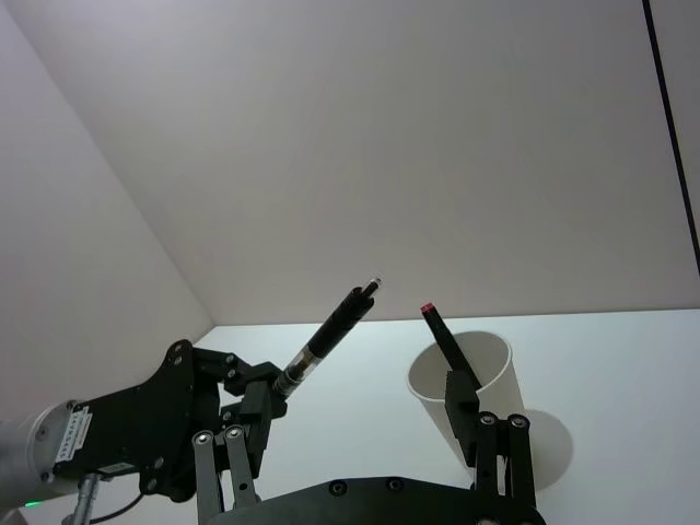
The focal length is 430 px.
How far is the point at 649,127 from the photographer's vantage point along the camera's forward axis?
17.16 inches

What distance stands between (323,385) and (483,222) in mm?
342

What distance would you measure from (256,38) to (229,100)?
108 mm

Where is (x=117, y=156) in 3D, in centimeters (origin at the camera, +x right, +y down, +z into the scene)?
(-47.2, -21.2, 85.9)

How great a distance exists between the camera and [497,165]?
54.2 centimetres

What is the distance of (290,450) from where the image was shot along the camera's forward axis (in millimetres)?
576

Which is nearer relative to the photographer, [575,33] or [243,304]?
[575,33]

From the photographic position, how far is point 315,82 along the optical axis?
0.605m

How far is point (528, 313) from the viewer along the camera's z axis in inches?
24.09

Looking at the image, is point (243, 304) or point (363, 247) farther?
point (243, 304)

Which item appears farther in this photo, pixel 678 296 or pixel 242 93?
pixel 242 93

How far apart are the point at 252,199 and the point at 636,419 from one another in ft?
2.070

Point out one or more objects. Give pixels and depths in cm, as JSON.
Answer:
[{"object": "red-capped marker", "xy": [446, 342], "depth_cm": 41.0}]

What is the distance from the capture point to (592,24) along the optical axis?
42.3 centimetres

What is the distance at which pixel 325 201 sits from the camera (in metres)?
0.711

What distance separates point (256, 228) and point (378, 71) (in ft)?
1.202

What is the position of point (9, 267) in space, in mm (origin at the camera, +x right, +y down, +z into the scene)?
(-574, 8, 712)

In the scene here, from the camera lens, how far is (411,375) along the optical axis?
0.419m
